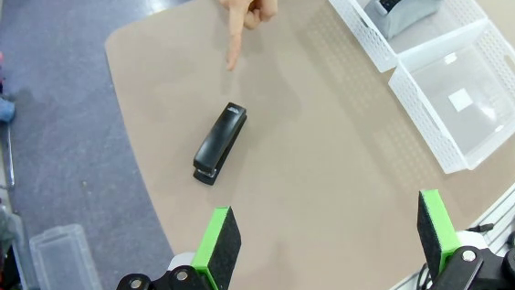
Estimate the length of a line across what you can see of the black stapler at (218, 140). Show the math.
Actual span ≈ 11.9 cm
Endpoints: (199, 179), (237, 105)
Apparent span = √((237 − 199)² + (179 − 105)²) = 83 px
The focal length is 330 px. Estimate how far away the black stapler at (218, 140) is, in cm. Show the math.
Depth = focal length × actual span / apparent span = 330 × 11.9 / 83 = 47.3 cm
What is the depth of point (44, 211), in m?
1.156
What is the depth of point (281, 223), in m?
0.456
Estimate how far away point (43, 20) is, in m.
1.545
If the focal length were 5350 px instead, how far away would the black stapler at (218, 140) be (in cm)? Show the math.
Depth = focal length × actual span / apparent span = 5350 × 11.9 / 83 = 767.0 cm
